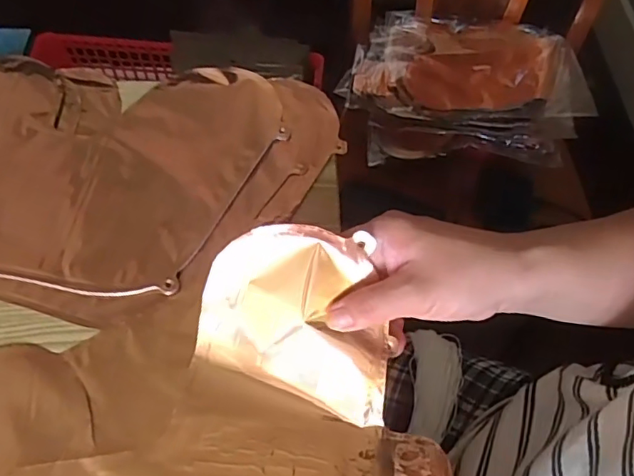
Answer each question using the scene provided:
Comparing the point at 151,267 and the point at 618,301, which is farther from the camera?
the point at 151,267

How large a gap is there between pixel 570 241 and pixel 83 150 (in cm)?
36.0

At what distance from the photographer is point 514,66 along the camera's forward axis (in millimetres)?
855

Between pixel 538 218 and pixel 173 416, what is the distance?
678mm

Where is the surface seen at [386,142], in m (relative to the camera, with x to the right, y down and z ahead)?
(0.104, -0.143, 0.787)

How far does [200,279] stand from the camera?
37.3 centimetres

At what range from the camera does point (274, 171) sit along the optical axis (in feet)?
1.389

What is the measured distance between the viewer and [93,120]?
445 mm

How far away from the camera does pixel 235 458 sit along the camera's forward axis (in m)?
0.317

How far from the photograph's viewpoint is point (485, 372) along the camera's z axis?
529 mm

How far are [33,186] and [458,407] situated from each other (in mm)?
408

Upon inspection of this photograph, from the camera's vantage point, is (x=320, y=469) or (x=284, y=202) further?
(x=284, y=202)

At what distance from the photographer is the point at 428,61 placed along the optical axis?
813 mm

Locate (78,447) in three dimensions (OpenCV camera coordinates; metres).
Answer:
(-0.135, 0.119, 0.320)

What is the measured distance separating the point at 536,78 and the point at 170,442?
70.5 centimetres

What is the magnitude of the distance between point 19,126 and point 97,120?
57 millimetres

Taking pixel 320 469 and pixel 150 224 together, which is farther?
pixel 150 224

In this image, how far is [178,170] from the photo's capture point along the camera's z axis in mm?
419

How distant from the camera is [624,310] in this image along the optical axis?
0.328 metres

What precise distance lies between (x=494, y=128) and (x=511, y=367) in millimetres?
368

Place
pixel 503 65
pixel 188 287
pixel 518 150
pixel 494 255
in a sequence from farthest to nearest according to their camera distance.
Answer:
1. pixel 503 65
2. pixel 518 150
3. pixel 188 287
4. pixel 494 255

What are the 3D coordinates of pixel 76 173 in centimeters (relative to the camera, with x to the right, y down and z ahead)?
(-18.1, -5.0, 41.7)

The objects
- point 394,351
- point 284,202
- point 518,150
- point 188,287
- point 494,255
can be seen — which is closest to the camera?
point 494,255
